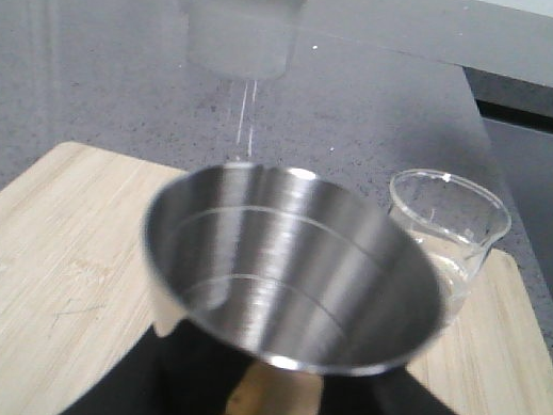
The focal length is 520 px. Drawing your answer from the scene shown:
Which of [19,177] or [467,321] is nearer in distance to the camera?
[467,321]

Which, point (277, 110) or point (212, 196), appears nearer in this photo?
point (212, 196)

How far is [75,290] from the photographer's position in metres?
0.224

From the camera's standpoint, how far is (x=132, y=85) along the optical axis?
1.491ft

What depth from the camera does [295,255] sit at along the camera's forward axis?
0.105 metres

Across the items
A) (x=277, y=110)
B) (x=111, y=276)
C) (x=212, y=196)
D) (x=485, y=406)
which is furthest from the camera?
(x=277, y=110)

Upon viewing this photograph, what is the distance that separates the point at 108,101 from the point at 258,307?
0.353 m

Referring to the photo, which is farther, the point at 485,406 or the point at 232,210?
the point at 485,406

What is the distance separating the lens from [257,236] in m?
0.104

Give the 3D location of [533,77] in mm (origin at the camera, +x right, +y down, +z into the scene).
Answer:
(340, -173, 711)

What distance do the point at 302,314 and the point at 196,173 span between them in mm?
37

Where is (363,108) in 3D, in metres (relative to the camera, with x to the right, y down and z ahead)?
(0.085, -0.096, 0.511)

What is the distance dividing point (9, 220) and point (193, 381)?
0.212m

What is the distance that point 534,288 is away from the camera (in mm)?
318

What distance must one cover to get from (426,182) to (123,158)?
0.181 meters

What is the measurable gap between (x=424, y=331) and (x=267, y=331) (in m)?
0.039

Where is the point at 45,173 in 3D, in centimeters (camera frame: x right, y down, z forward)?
(-12.8, -1.9, 28.9)

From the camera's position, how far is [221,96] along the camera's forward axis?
47.1cm

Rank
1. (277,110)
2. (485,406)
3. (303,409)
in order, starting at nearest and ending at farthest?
(303,409) → (485,406) → (277,110)

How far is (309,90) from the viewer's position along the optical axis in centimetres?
52.6

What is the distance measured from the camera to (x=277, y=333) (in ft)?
0.357

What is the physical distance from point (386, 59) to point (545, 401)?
0.522 metres

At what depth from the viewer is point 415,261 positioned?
0.289 ft
